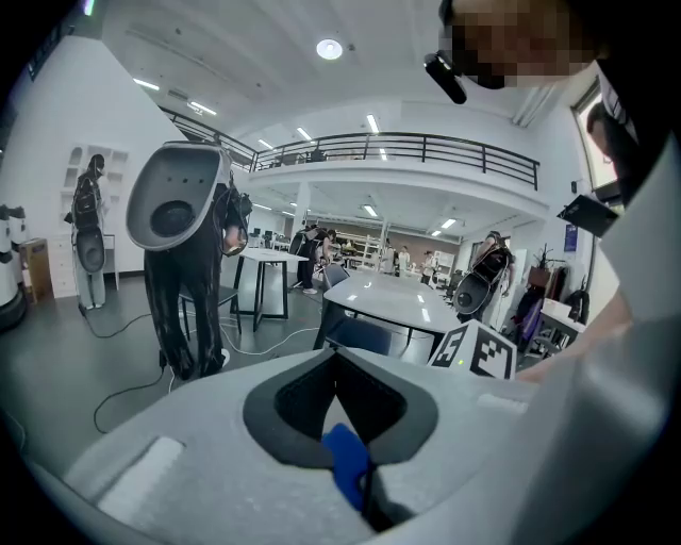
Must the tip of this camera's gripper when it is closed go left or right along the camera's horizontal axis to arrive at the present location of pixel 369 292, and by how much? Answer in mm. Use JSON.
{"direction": "right", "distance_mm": 182}

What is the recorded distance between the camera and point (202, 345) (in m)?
0.697

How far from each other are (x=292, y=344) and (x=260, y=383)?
1.517 meters

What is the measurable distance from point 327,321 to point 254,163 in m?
5.590

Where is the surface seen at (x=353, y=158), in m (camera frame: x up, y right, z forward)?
(2.593, 0.384, 3.255)

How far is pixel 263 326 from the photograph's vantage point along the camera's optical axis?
5.111 ft

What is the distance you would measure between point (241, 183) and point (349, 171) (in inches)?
136.59

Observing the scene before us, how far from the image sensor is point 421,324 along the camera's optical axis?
607 millimetres

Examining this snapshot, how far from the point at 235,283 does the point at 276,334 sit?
69.0 cm

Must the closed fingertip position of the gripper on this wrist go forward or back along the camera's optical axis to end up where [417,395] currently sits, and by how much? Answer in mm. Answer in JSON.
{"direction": "back", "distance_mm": 59}

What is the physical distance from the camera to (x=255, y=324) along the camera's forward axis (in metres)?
1.442

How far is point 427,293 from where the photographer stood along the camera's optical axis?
1.168 meters

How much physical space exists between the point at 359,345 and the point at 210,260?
0.913m

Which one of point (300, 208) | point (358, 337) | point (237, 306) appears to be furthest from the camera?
point (300, 208)

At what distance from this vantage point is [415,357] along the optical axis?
1551mm

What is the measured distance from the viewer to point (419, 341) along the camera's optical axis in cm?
188.8

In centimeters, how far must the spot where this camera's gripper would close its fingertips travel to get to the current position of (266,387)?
6.5

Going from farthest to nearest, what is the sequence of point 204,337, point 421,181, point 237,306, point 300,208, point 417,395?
point 300,208 → point 421,181 → point 237,306 → point 204,337 → point 417,395

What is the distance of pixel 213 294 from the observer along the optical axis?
2.264 feet

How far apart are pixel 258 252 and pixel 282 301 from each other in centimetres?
99.0

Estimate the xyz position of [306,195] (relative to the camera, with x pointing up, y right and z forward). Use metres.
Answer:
(1.834, -0.735, 3.675)

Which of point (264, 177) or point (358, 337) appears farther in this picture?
point (264, 177)

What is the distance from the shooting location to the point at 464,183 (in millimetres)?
2301

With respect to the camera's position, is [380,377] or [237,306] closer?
[380,377]

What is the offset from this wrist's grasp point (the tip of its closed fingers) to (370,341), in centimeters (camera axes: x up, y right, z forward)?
(-39.9, 20.7, 85.5)

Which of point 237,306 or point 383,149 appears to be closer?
point 237,306

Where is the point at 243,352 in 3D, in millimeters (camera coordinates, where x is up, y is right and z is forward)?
(-666, -757, 1105)
